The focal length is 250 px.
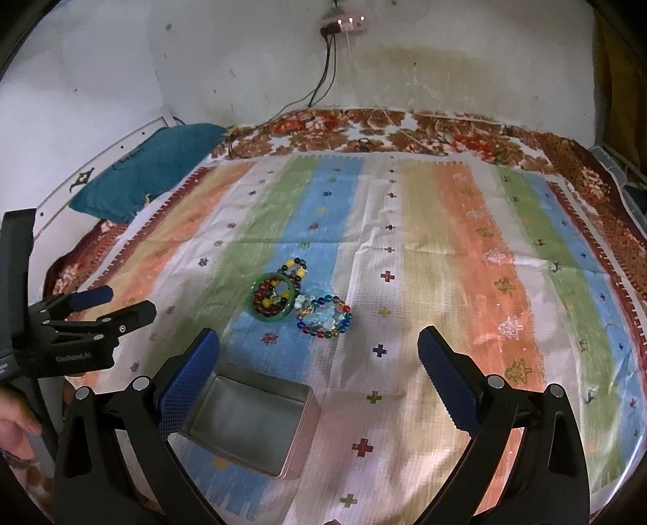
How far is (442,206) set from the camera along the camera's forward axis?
45.6 centimetres

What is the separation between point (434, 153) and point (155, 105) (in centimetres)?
131.5

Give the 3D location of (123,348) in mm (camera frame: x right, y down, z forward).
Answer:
(-328, 139, 295)

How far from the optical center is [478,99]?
647mm

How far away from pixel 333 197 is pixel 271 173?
0.236 metres

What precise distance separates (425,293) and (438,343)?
0.797 feet

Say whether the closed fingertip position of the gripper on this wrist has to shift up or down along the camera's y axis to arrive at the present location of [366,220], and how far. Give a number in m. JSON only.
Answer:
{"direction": "up", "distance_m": 0.117}

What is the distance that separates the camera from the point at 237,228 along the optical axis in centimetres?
49.2

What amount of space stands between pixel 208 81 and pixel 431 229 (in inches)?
45.07

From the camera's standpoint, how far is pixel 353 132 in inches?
30.60

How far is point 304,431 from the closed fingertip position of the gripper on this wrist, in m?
0.119

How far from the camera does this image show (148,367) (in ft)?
0.885

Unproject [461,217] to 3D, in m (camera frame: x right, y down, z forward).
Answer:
(0.271, -0.092, 0.429)

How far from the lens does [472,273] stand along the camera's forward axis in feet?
1.080

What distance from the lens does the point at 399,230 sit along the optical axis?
1.357 feet

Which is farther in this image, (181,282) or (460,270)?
(181,282)

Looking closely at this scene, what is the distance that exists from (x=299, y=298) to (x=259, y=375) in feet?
0.448

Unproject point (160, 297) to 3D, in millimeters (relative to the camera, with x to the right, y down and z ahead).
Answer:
(-289, 59, 372)

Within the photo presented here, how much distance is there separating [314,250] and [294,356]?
18.6 cm

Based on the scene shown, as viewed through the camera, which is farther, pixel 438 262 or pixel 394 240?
pixel 394 240

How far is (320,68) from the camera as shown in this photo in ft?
2.406

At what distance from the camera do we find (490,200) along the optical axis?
1.519 feet

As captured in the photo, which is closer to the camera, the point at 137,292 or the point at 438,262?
the point at 438,262

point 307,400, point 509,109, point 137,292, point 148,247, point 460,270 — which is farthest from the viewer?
point 509,109

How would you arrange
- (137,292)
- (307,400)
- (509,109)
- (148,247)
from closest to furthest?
(307,400) < (137,292) < (148,247) < (509,109)

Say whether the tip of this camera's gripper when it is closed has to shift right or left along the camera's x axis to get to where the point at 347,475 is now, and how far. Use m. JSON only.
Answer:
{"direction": "right", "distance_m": 0.022}

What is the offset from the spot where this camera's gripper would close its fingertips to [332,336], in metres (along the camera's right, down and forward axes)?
(0.010, 0.052, 0.168)
